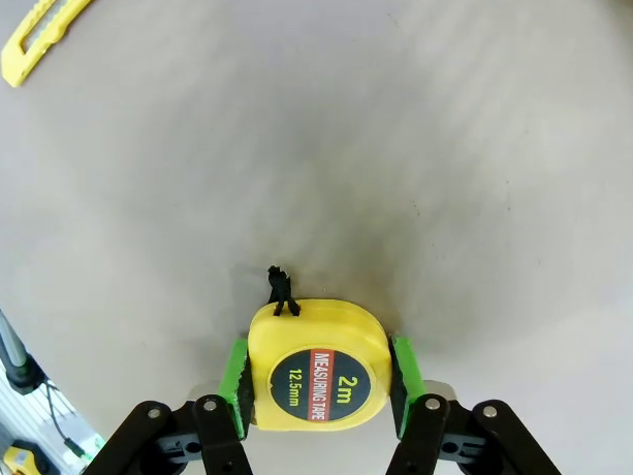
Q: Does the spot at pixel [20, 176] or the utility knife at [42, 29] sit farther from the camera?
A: The spot at pixel [20, 176]
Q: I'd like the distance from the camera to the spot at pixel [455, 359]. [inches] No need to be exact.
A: 6 in
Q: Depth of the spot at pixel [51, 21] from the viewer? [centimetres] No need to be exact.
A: 11 cm
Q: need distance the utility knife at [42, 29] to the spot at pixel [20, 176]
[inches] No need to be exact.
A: 3 in
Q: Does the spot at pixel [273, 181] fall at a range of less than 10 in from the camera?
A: Yes
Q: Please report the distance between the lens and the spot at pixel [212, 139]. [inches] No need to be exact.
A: 5 in
